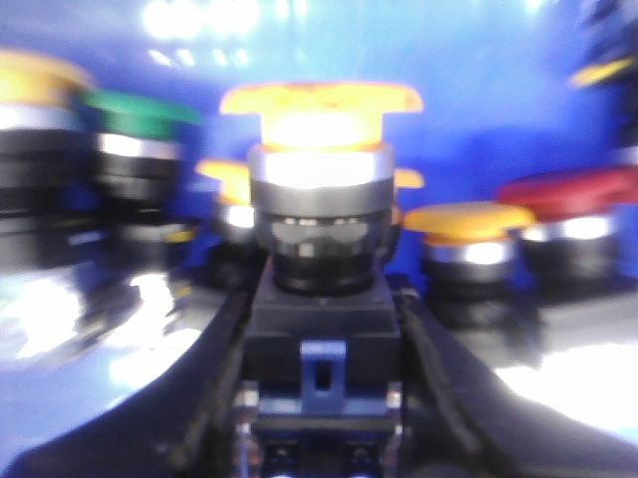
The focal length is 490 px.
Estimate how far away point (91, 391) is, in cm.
18.4
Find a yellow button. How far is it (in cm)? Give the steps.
Pixel: (457, 223)
Opposite edges: (405, 227), (533, 218)
Size in pixels = sqrt((533 - 405)^2 + (227 - 218)^2) = 128 px
True size ≈ 3.9 cm
Distance = focal length * true size / size in pixels = 490 * 3.9 / 128 = 14.9 cm
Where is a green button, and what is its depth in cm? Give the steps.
Pixel: (132, 115)
Opposite edges: (137, 137), (143, 97)
Size in pixels = sqrt((143 - 137)^2 + (137 - 97)^2) = 40 px
True size ≈ 1.2 cm
Distance = focal length * true size / size in pixels = 490 * 1.2 / 40 = 14.7 cm
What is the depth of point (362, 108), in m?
0.09
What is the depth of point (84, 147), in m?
0.14
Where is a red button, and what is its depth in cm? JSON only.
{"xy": [570, 193], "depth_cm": 14.2}
